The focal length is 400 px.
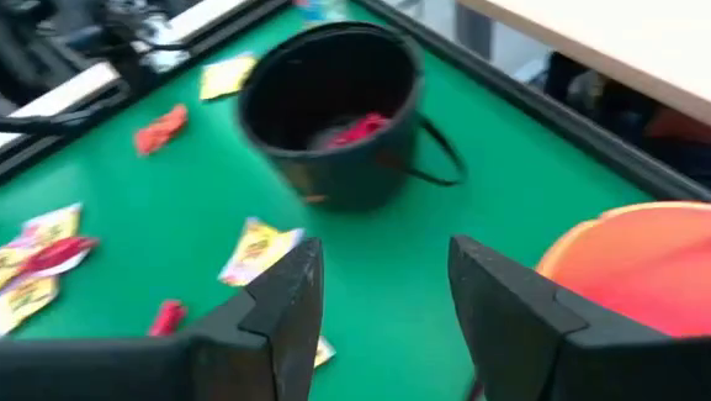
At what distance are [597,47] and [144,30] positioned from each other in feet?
2.060

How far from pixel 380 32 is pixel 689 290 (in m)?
0.322

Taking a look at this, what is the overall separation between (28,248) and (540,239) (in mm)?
610

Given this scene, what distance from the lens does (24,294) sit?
47.1 centimetres

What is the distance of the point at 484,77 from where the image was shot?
48.3cm

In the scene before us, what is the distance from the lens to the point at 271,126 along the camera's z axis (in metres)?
0.419

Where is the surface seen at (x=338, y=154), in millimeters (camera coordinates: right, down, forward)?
(-14, -36, 312)

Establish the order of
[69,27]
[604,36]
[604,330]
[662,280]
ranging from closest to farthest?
[604,330], [662,280], [604,36], [69,27]

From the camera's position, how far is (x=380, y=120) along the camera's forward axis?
1.534 feet

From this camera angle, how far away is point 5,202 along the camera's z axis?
1.914ft

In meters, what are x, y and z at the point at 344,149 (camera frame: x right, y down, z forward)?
(-0.009, -0.039, 0.309)

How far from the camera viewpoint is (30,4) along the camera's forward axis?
13.74 inches

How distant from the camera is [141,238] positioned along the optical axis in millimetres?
487

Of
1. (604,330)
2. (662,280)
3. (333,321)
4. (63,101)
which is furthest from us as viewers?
(63,101)

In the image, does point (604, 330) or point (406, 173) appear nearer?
point (604, 330)

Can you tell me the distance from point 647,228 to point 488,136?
226mm

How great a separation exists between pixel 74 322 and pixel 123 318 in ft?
0.213

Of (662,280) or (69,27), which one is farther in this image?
(69,27)

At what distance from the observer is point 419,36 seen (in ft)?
1.802

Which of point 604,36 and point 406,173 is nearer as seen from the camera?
point 406,173

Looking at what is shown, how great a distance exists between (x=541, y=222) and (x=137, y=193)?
0.494 m

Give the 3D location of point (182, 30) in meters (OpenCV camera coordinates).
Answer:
(-0.309, -0.305, 0.700)

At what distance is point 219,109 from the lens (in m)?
0.585
